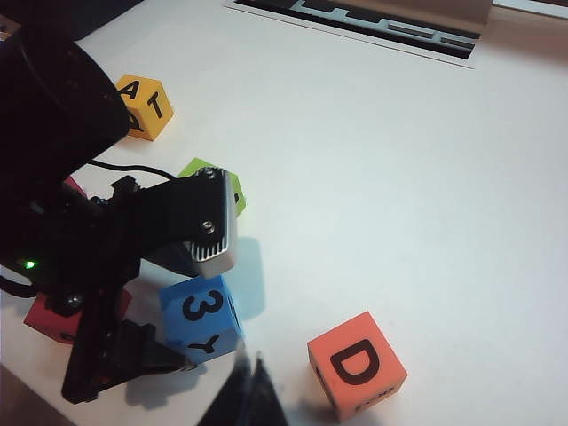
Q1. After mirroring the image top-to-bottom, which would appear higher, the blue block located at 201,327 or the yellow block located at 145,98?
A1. the blue block

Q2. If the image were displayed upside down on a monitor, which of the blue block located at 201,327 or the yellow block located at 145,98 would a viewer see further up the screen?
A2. the blue block

